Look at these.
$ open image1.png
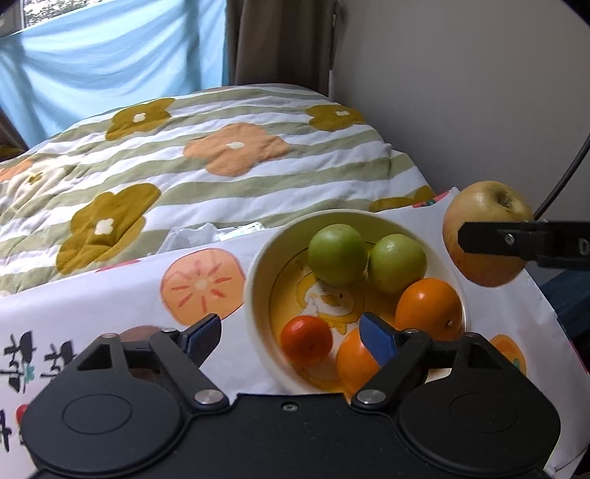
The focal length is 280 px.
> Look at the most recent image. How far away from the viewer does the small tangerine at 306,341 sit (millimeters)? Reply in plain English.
The depth of the small tangerine at 306,341 is 188 millimetres.
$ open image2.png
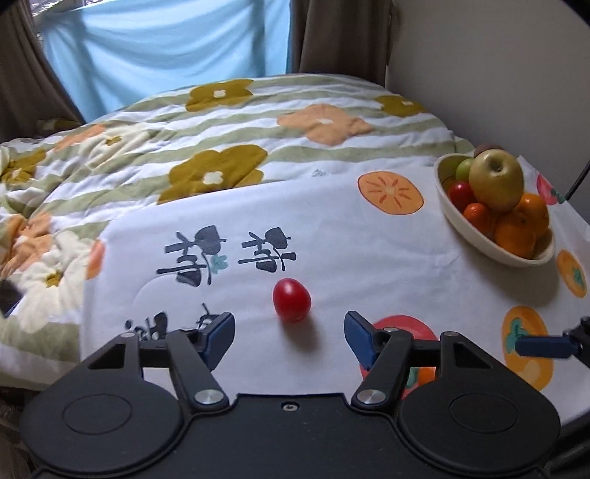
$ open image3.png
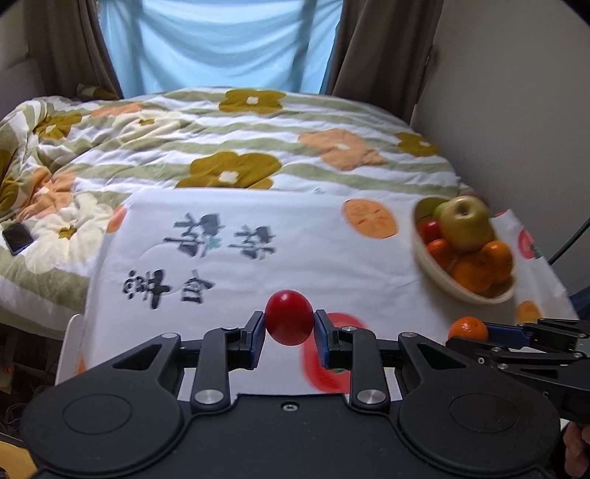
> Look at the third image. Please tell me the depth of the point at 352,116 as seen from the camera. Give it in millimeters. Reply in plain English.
In camera coordinates, the point at 352,116 has a depth of 1057 millimetres.
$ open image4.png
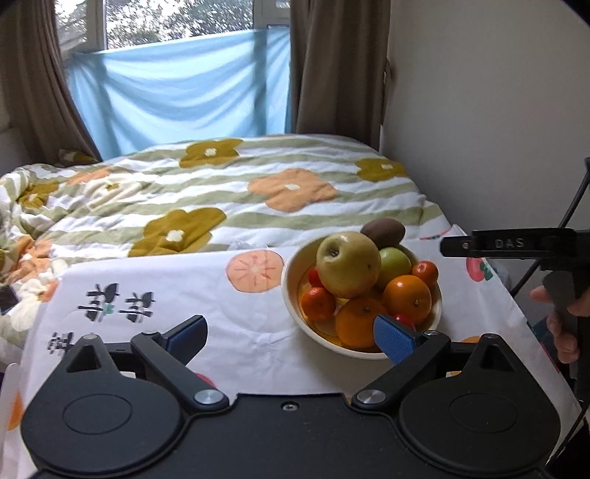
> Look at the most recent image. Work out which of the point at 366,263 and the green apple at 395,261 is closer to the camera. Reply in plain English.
Of the two, the point at 366,263 and the green apple at 395,261, the one nearest the camera is the point at 366,263.
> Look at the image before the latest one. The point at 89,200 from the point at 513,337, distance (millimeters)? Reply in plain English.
From the point at 89,200 to the point at 513,337 it is 875 millimetres.
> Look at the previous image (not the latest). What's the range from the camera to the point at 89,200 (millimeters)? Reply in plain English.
Looking through the camera, the point at 89,200 is about 594 millimetres away.
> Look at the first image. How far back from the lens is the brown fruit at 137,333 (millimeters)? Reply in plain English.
The camera sees the brown fruit at 137,333 at a depth of 180 millimetres.
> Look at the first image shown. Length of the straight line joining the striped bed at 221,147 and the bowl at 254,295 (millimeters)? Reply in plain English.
Taking depth into account, the striped bed at 221,147 and the bowl at 254,295 are 624 millimetres apart.
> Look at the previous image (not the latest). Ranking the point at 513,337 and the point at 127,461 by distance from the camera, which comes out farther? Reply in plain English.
Between the point at 513,337 and the point at 127,461, the greater distance from the camera belongs to the point at 513,337.
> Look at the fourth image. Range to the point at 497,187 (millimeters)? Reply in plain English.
The distance between the lens and the point at 497,187 is 716 millimetres.
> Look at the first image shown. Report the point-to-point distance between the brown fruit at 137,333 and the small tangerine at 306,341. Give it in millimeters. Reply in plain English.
The small tangerine at 306,341 lies at a distance from the brown fruit at 137,333 of about 128 millimetres.
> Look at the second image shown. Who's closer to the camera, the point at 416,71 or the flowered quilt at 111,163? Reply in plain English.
Between the point at 416,71 and the flowered quilt at 111,163, the lens is nearest to the flowered quilt at 111,163.
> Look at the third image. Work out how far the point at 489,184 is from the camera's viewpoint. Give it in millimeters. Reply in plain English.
Measured from the camera, the point at 489,184 is 902 millimetres away.
